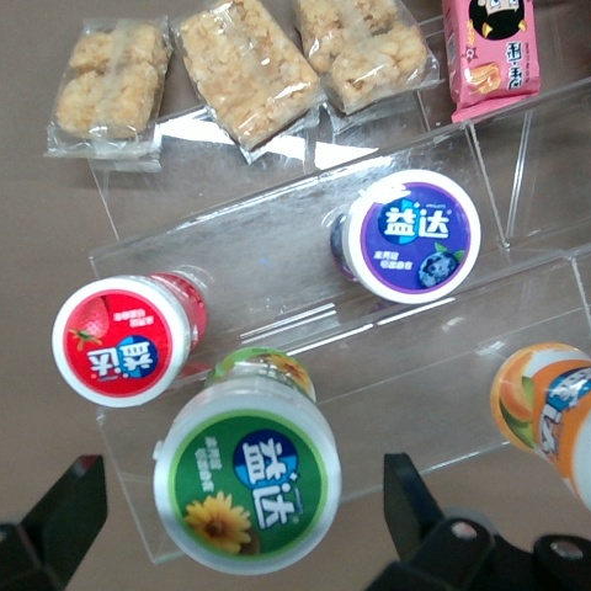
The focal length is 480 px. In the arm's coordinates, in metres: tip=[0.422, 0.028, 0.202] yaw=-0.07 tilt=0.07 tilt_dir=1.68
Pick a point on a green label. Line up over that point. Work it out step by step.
Green label: at (246, 479)
Where the gripper would land: (248, 459)
Gap right in the picture ≈ 0.002 m
Gap up in the picture ≈ 0.003 m
Picture right, in the arm's axes = (cos(yaw), sin(yaw)) = (cos(-0.07), sin(-0.07)) = (0.998, -0.070)
Picture up, in the arm's axes = (-sin(yaw), cos(yaw)) = (0.070, 0.998)
Move = gap right · picture right + gap up · picture up = 0.002 · (0.998, -0.070) + 0.003 · (0.070, 0.998) = (0.002, 0.003) m
New position = tip + move = (0.422, 0.028) + (0.002, 0.003) = (0.424, 0.031) m
Distance to move = √(0.002² + 0.003²) = 0.004 m
Already lined up (within 0.02 m)? 0.004 < 0.02, so yes
